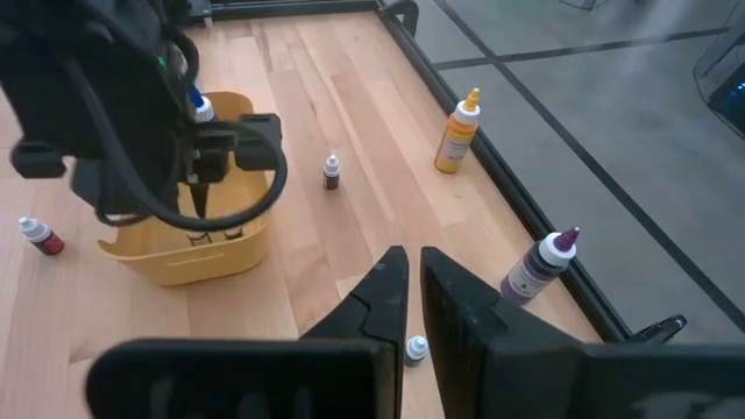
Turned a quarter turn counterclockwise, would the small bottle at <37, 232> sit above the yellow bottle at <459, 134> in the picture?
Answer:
no
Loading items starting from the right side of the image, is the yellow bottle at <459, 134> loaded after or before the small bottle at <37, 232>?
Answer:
before
